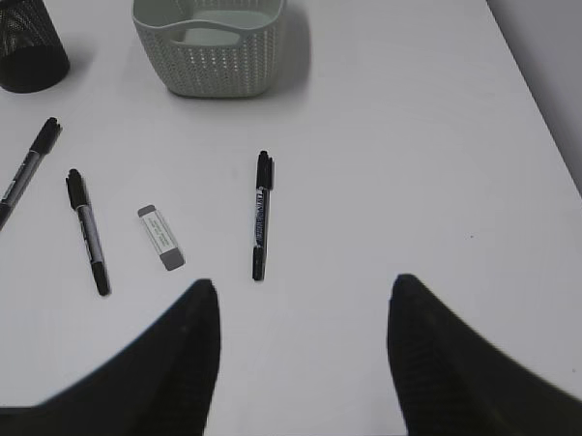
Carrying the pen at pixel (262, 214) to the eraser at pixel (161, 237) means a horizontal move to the left in the frame.
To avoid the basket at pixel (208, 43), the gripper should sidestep right.
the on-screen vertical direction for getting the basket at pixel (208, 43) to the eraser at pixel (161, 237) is down
